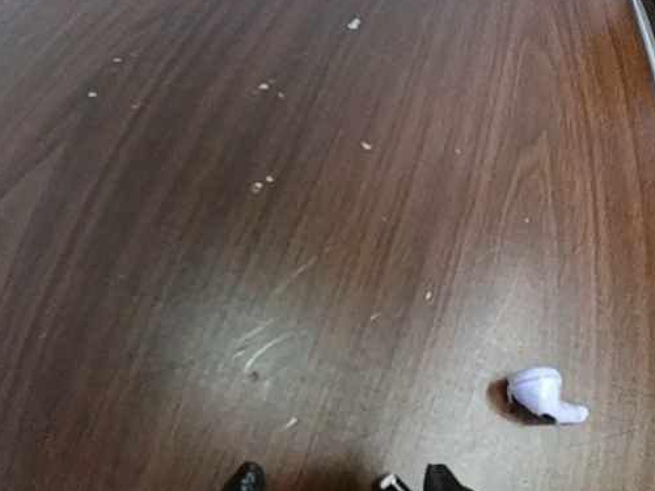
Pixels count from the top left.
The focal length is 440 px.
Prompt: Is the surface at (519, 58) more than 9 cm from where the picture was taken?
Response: Yes

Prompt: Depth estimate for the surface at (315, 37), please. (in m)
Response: Its depth is about 0.188 m.

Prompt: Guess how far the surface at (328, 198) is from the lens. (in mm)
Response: Estimated at 151 mm.

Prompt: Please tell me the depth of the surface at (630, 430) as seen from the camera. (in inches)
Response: Maybe 4.8 in.

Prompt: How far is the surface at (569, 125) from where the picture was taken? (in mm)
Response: The surface at (569, 125) sits about 181 mm away.

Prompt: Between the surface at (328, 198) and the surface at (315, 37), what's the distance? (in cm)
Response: They're about 8.8 cm apart.

